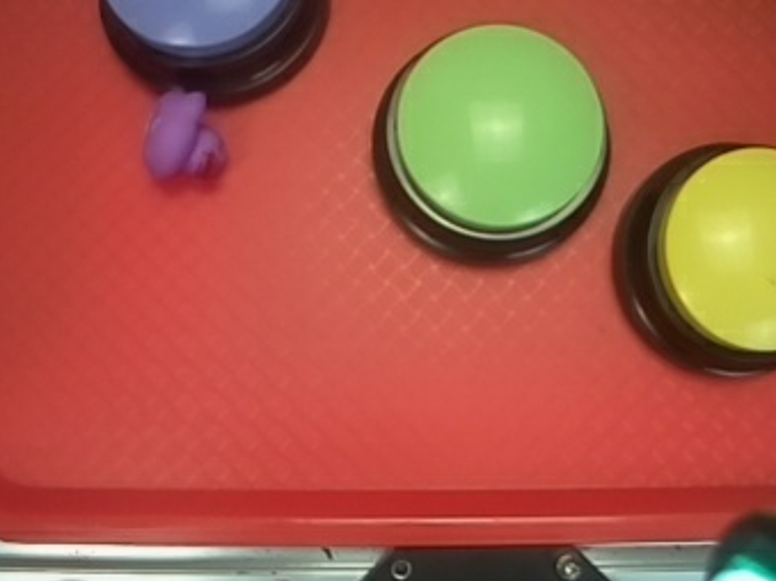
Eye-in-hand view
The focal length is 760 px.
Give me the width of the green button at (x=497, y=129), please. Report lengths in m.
~0.07 m.
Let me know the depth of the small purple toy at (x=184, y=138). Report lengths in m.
~0.26 m.
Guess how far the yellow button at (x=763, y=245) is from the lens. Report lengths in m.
~0.25 m.
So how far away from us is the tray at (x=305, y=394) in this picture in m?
~0.28 m.
